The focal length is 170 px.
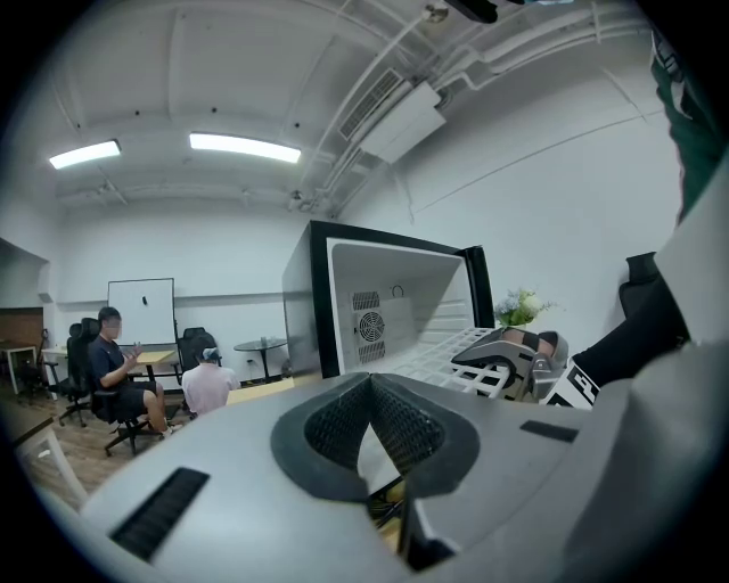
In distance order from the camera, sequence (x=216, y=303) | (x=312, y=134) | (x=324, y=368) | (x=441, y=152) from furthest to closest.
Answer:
(x=216, y=303), (x=312, y=134), (x=441, y=152), (x=324, y=368)

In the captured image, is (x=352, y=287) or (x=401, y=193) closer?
(x=352, y=287)

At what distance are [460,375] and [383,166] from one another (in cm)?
283.4

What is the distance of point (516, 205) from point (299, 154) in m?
2.20

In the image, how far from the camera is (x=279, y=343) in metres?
2.30

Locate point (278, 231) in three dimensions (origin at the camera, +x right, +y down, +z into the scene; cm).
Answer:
(-152.5, -99.9, 272.3)

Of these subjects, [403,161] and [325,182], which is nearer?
[403,161]

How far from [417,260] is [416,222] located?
182.5 cm

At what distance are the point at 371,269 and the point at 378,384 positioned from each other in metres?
0.30

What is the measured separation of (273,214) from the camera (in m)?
2.69

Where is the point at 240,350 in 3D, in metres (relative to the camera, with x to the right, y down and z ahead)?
(-1.653, 0.810, 1.906)

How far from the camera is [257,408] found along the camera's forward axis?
62mm

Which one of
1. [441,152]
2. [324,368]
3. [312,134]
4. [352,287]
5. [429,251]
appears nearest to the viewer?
[324,368]

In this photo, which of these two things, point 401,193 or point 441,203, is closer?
point 441,203

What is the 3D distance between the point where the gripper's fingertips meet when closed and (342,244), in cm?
17.1

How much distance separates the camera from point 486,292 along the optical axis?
39.3cm

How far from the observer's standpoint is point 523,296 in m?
0.45

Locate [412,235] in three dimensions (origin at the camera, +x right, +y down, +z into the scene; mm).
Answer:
(568, -657, 2000)

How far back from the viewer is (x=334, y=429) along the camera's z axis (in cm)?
7.1

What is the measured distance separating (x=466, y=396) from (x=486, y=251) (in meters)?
1.70

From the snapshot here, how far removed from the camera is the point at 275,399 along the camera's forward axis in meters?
0.07

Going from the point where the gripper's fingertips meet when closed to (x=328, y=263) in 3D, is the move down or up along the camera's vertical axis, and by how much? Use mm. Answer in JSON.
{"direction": "up", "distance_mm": 85}

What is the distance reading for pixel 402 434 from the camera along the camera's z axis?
2.83 inches

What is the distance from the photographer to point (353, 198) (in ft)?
9.66

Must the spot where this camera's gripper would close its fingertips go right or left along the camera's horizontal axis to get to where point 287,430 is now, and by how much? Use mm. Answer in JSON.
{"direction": "left", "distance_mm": 37}

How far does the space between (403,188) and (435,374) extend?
7.724ft

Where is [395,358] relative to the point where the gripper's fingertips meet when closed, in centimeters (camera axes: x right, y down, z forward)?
(8.2, 15.8, 38.9)
